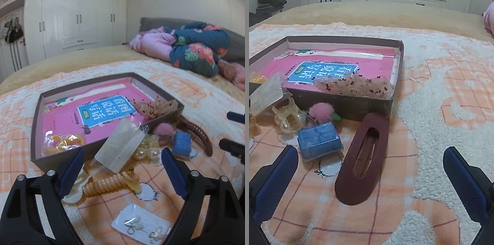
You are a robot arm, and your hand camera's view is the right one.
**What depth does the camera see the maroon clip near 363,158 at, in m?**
0.160

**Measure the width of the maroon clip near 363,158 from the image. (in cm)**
3.5

